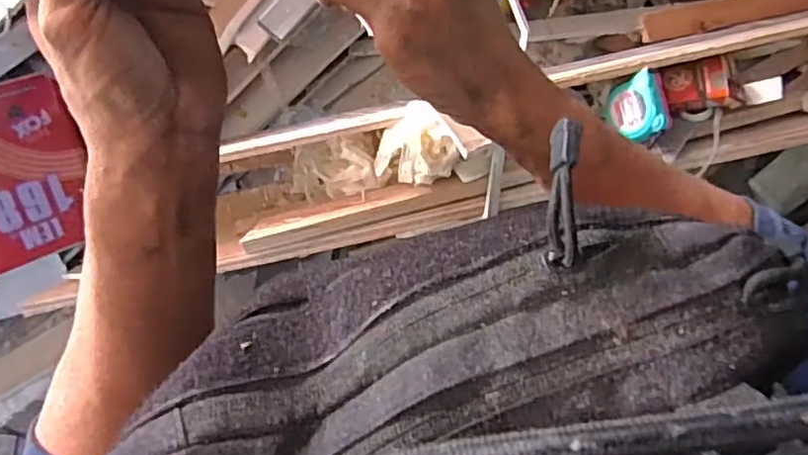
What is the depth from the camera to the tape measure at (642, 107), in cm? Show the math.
Opposite edges: (643, 69), (643, 144)
Physical size across the line of sight ≈ 8.3 cm
Size in the image = 144 − 69 = 75 px
Focal length ≈ 630 px
Distance from the camera = focal length × physical size / size in the image = 630 × 8.3 / 75 = 69.7 cm
